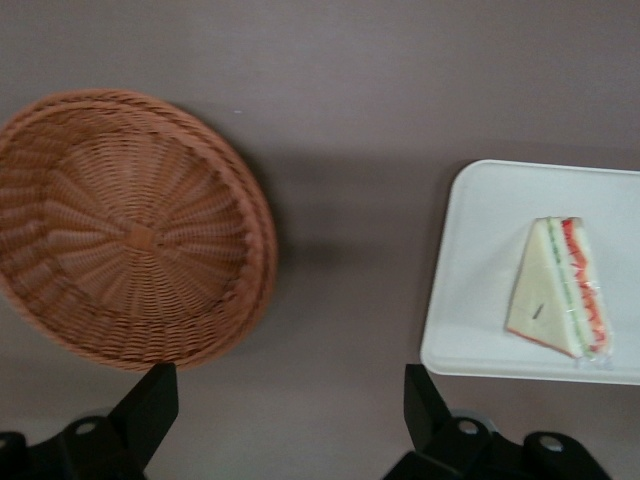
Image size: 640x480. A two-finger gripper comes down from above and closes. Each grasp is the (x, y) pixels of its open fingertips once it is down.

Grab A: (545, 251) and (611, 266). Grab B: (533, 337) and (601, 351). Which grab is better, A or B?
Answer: B

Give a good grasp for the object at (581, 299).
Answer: [[537, 348], [620, 299]]

